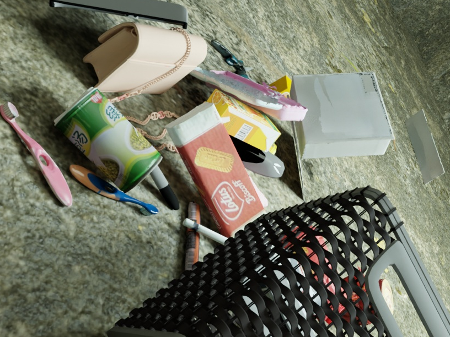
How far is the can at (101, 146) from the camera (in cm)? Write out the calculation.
Edge pixels: (73, 104), (144, 178)
Physical size ≈ 12.6 cm
Size in pixels = √((144 − 73)² + (178 − 104)²) = 103 px
Focal length ≈ 510 px
Depth = focal length × physical size / size in pixels = 510 × 12.6 / 103 = 62.4 cm
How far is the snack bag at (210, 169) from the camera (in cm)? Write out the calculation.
Edge pixels: (185, 113), (247, 224)
Physical size ≈ 18.7 cm
Size in pixels = √((247 − 185)² + (224 − 113)²) = 127 px
Depth = focal length × physical size / size in pixels = 510 × 18.7 / 127 = 75.1 cm
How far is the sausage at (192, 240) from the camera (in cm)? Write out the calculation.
Edge pixels: (194, 202), (191, 268)
Physical size ≈ 9.3 cm
Size in pixels = √((194 − 191)² + (268 − 202)²) = 66 px
Depth = focal length × physical size / size in pixels = 510 × 9.3 / 66 = 71.9 cm
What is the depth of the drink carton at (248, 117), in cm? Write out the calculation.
Edge pixels: (206, 100), (277, 138)
Physical size ≈ 12.9 cm
Size in pixels = √((277 − 206)² + (138 − 100)²) = 81 px
Depth = focal length × physical size / size in pixels = 510 × 12.9 / 81 = 81.2 cm
